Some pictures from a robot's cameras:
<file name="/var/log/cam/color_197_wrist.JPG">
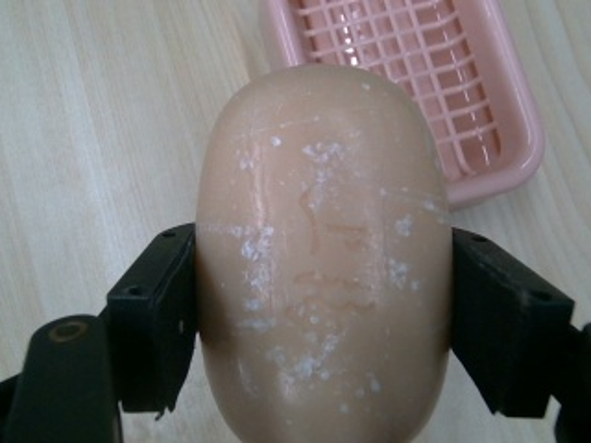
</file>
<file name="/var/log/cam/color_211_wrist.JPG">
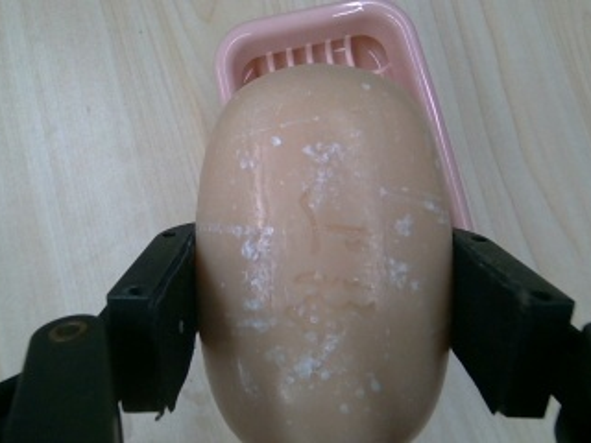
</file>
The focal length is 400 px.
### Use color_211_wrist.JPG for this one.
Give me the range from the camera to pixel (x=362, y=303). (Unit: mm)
~69 millimetres

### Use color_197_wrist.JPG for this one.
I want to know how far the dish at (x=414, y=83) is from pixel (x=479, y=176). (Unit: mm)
~46 millimetres

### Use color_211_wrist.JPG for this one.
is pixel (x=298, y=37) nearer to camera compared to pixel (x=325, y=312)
No

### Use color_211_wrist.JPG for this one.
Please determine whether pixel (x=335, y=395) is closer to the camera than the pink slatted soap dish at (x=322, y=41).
Yes

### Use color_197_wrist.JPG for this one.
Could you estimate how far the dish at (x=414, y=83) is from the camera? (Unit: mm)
~165 millimetres

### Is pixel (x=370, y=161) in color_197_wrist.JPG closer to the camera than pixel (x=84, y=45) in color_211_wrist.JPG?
Yes

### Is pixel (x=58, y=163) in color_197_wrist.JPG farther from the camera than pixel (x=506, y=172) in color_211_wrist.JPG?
No

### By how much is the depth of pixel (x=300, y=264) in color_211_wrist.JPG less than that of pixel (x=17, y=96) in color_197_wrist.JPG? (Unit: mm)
105 millimetres

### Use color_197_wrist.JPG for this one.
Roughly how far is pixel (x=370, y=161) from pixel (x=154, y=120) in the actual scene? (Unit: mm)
~134 millimetres

